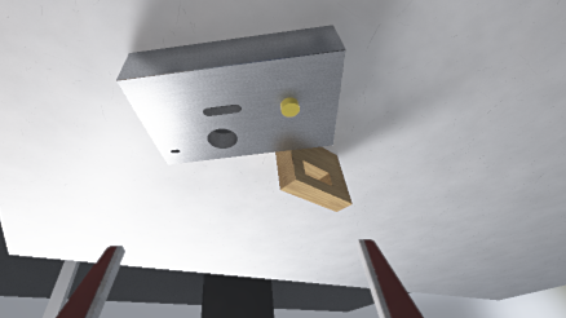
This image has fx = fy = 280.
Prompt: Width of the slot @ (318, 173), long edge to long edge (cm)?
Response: 1.9 cm

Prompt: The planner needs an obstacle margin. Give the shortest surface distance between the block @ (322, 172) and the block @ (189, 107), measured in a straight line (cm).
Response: 0.6 cm

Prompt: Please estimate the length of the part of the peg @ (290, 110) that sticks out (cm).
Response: 0.8 cm

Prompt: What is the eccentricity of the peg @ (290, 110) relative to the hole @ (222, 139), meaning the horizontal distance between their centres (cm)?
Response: 7.8 cm

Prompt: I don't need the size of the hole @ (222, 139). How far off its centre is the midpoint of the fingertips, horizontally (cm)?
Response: 9.1 cm

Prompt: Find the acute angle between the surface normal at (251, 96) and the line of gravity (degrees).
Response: 0 deg

